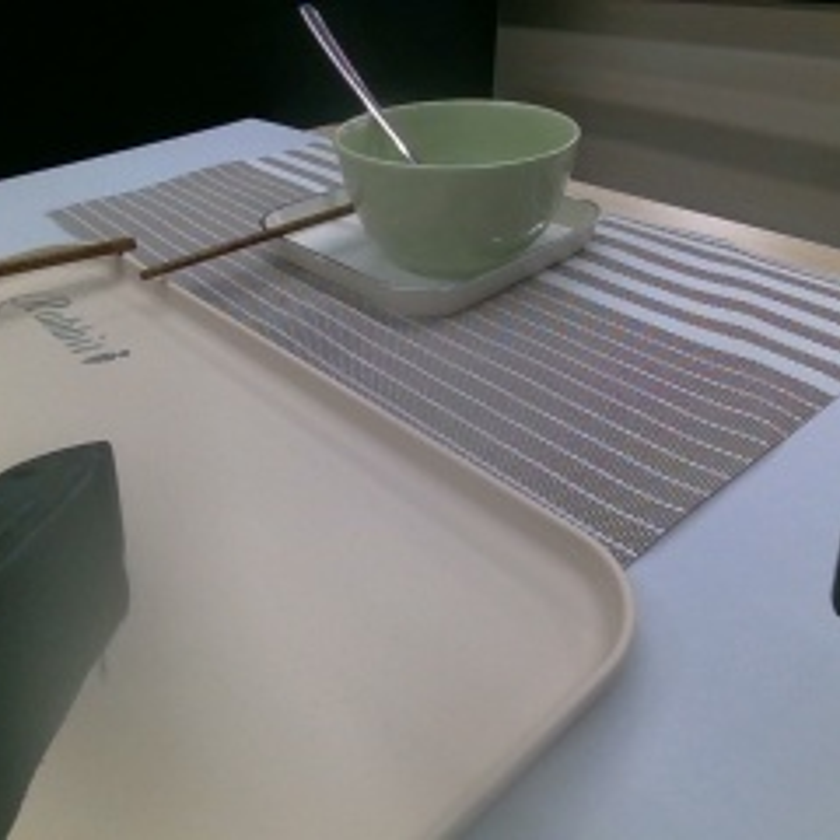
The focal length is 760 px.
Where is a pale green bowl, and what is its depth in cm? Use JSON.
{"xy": [456, 208], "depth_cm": 33.9}
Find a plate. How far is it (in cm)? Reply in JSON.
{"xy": [348, 271], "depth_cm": 36.7}
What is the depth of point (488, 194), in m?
0.33
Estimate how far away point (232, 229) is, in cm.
45.7
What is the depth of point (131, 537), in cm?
23.8
